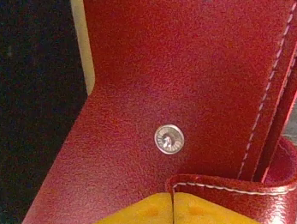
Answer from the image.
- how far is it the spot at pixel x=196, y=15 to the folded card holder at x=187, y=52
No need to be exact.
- 11 mm
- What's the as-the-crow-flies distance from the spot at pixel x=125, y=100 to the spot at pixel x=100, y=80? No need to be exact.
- 10 mm
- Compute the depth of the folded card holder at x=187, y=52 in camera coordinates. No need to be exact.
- 95 mm
